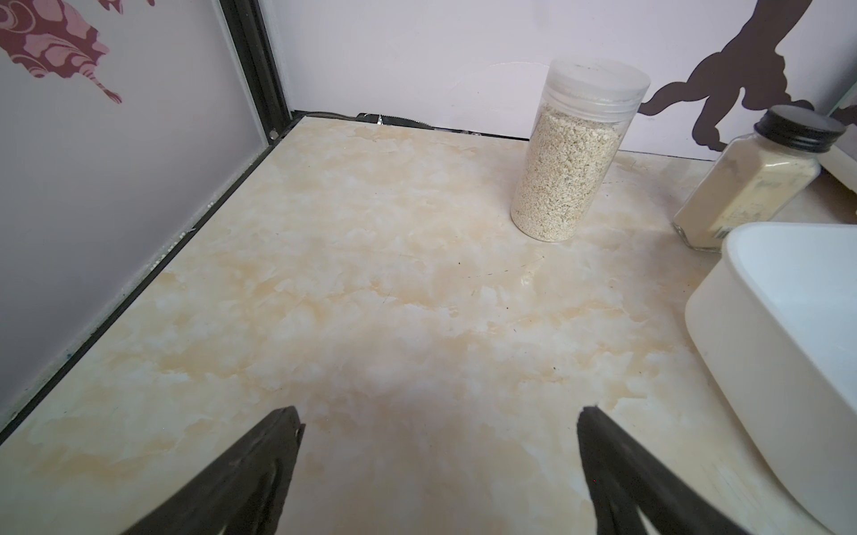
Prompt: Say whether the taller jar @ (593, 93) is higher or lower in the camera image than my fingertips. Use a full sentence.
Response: In the camera image, the taller jar @ (593, 93) appears higher than the fingertips.

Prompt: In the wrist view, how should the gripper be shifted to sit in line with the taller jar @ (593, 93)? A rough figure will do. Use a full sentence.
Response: The lateral and vertical move bringing the gripper in line with the taller jar @ (593, 93) is 10 cm to the right and 9 cm up.

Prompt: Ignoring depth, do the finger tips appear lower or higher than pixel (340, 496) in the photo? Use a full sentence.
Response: In the photo, the finger tips appear higher than pixel (340, 496).

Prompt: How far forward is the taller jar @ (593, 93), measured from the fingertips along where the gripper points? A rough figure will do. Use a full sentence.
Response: The axial distance from the jaws to the taller jar @ (593, 93) is 15 cm.

